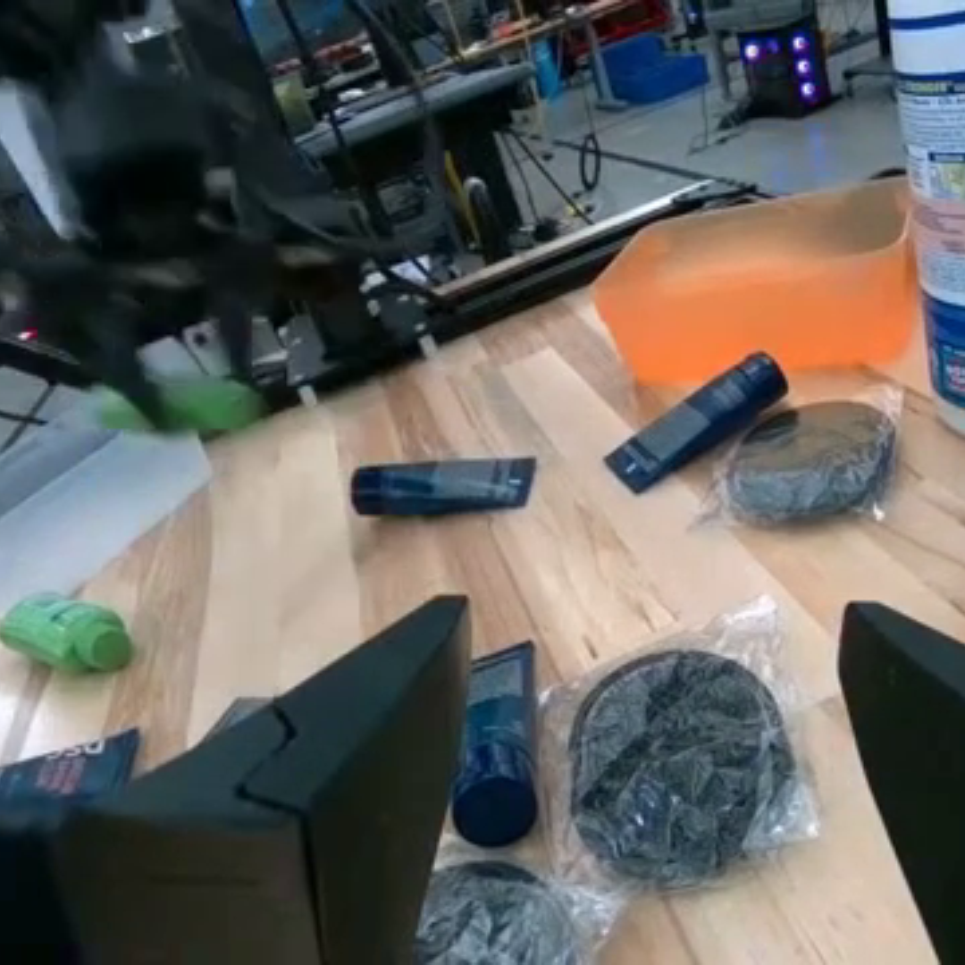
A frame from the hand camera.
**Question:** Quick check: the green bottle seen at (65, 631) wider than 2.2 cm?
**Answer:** yes

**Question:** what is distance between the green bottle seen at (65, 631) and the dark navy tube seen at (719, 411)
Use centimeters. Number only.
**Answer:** 36.6

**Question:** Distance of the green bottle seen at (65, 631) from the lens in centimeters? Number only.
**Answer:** 46.0

